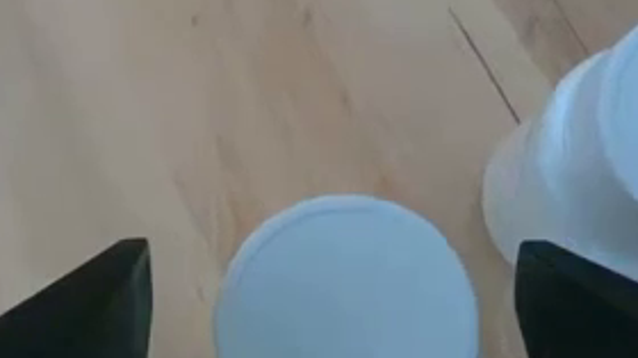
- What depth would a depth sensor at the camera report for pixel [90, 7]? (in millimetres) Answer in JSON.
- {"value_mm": 188}
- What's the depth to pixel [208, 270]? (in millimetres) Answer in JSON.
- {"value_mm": 175}
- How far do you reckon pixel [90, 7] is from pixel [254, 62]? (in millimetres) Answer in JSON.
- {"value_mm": 46}
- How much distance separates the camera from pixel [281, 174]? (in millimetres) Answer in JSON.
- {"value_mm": 179}
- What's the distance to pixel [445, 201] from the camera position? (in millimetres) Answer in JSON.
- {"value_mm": 178}
